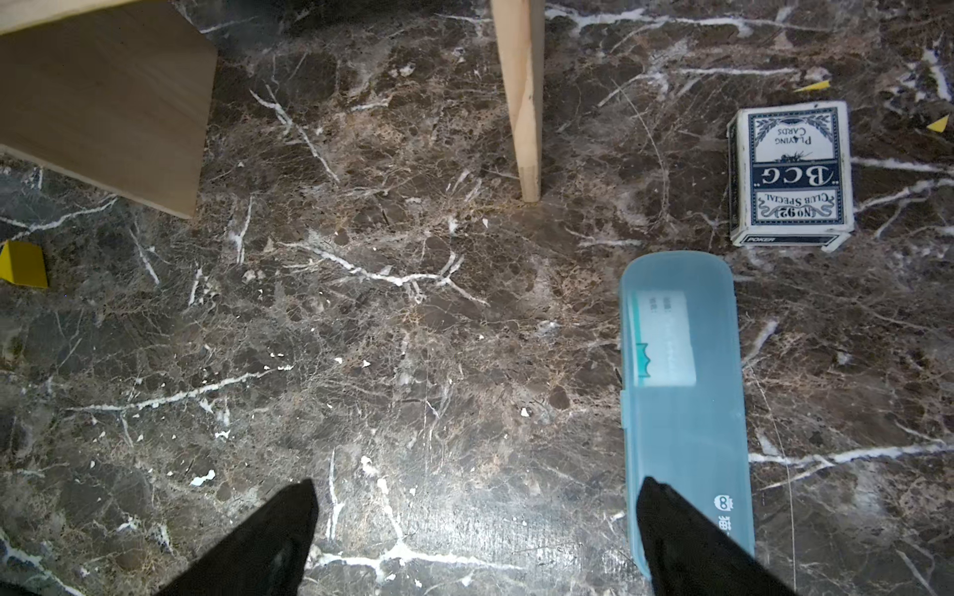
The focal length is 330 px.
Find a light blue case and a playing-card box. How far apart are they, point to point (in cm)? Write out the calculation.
Light blue case: pixel (680, 393), depth: about 23.4 cm
Playing-card box: pixel (790, 175), depth: about 23.7 cm
Offset across the image: about 16.5 cm
Depth offset = 23.7 - 23.4 = 0.3 cm
Distance = sqrt(offset across the image^2 + depth offset^2) = sqrt(16.5^2 + 0.3^2) = 16.5 cm
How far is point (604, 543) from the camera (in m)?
0.249
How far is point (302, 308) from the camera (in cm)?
33.4
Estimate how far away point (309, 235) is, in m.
0.344
